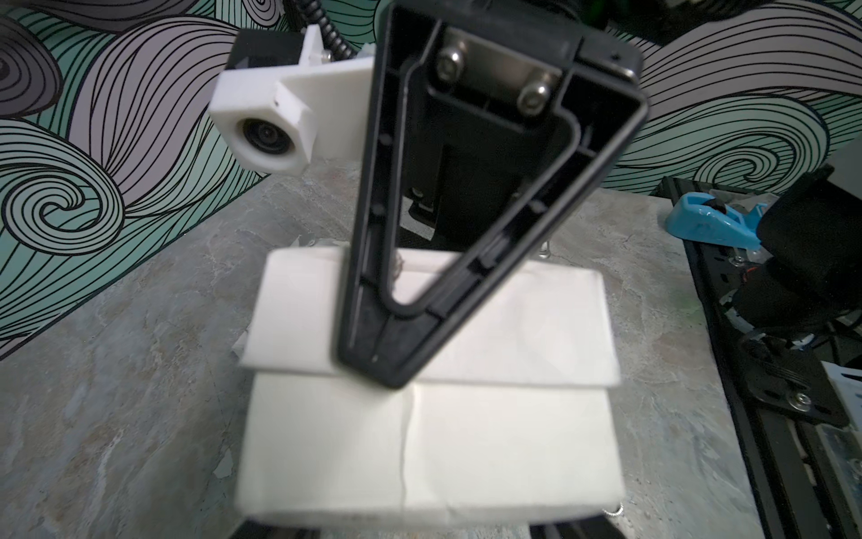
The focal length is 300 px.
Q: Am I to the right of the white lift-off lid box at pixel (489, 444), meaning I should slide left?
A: No
